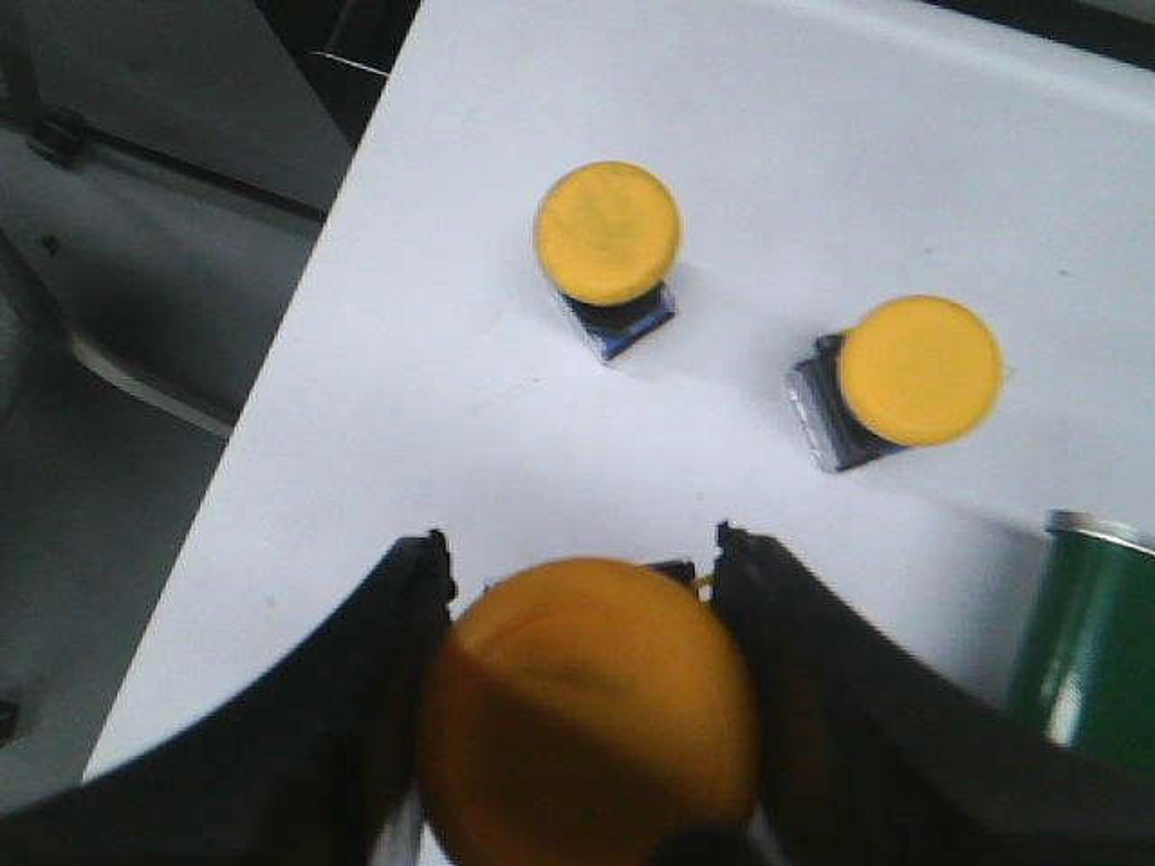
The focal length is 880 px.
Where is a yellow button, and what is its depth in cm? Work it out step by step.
Location: (607, 233)
Edges: (536, 234), (679, 234)
Size in pixels = 679 - 536 = 143 px
Physical size ≈ 3.7 cm
Depth = focal length * physical size / size in pixels = 880 * 3.7 / 143 = 22.8 cm
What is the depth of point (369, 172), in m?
0.310
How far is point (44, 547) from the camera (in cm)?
104.3
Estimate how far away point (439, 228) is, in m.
0.306
